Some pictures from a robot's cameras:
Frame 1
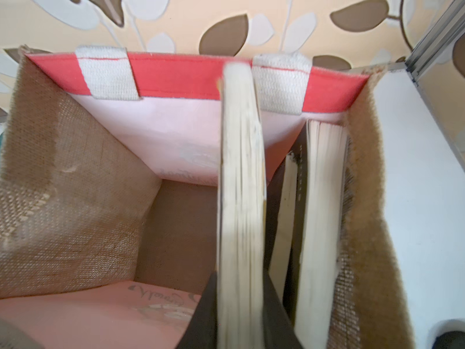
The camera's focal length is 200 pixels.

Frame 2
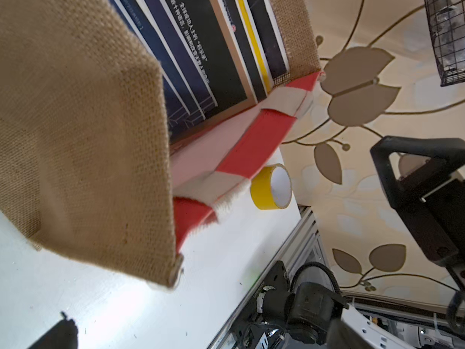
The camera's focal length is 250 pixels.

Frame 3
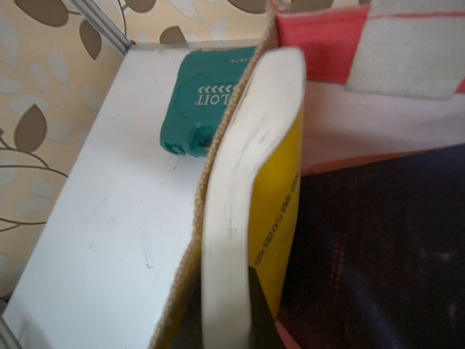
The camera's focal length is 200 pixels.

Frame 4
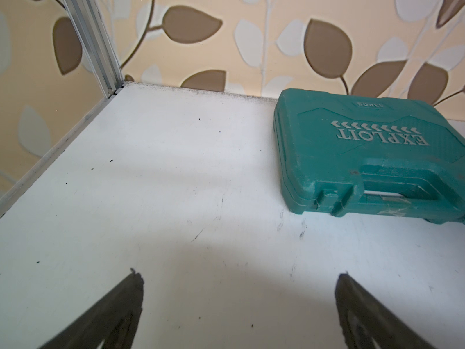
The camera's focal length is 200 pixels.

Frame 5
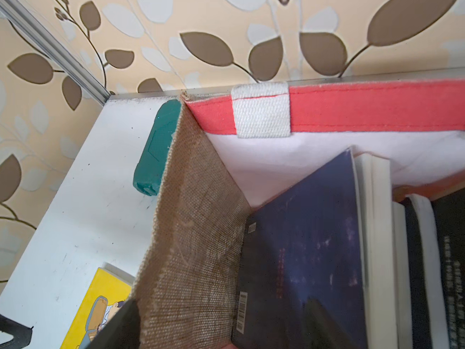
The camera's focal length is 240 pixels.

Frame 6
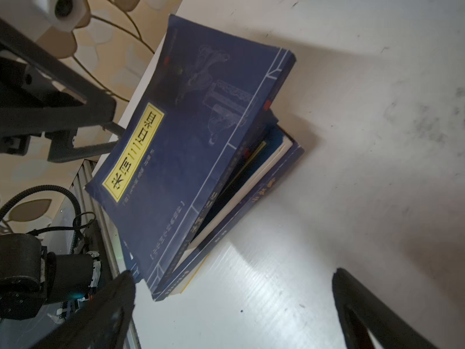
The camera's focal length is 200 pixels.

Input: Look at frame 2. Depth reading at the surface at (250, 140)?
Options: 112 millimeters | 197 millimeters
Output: 197 millimeters
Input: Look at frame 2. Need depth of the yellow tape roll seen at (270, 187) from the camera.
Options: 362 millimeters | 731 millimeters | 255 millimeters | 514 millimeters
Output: 514 millimeters
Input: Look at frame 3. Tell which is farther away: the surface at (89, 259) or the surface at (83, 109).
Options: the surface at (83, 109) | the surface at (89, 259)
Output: the surface at (83, 109)
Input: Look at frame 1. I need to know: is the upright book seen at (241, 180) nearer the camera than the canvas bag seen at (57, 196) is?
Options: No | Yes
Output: Yes
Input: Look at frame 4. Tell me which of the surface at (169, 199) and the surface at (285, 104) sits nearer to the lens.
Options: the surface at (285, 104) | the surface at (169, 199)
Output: the surface at (169, 199)
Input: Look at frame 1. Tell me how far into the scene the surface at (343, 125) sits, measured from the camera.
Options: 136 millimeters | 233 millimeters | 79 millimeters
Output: 136 millimeters
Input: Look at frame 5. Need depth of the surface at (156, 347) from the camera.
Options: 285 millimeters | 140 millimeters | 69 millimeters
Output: 140 millimeters
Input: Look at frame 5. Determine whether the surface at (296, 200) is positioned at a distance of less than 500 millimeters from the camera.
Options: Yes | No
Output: Yes
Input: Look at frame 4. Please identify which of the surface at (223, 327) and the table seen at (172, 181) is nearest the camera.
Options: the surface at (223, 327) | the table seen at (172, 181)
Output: the surface at (223, 327)
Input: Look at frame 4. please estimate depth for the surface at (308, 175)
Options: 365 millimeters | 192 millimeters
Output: 192 millimeters
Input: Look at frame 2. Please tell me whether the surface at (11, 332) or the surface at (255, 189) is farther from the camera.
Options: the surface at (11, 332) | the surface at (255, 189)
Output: the surface at (255, 189)
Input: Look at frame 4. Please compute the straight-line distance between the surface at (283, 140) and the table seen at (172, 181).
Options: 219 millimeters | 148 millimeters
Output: 148 millimeters
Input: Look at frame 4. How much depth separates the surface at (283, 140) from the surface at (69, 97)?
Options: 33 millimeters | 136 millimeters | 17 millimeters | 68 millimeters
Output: 68 millimeters
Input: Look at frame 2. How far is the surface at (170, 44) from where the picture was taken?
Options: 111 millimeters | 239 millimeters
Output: 239 millimeters
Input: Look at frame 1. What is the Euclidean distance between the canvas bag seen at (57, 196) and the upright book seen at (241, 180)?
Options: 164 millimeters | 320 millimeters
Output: 164 millimeters
